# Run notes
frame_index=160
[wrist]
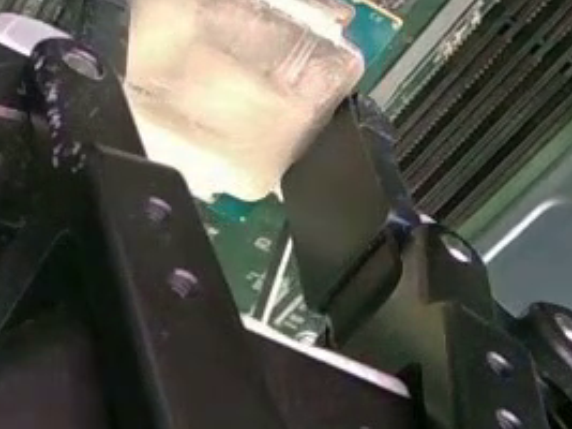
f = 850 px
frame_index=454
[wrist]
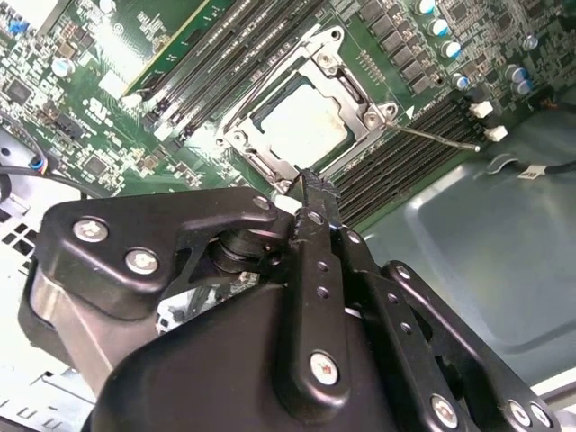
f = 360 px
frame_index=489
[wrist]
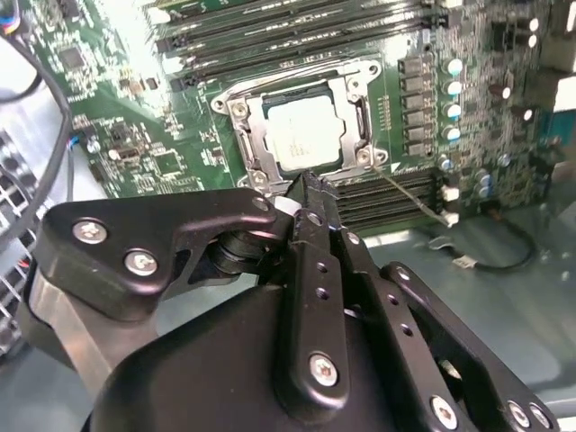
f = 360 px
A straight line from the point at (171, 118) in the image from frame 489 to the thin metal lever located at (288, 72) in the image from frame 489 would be 7.7 centimetres long.
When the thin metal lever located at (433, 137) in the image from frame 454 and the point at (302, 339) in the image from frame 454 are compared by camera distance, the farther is the thin metal lever located at (433, 137) in the image from frame 454.
